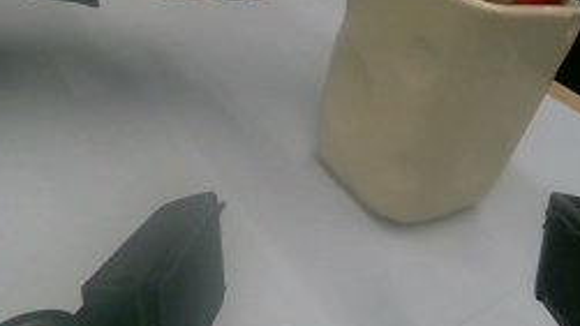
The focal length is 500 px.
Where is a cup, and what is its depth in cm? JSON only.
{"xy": [437, 98], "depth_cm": 19.4}
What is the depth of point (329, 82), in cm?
23.9
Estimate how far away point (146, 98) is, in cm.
27.5
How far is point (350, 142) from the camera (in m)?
0.235
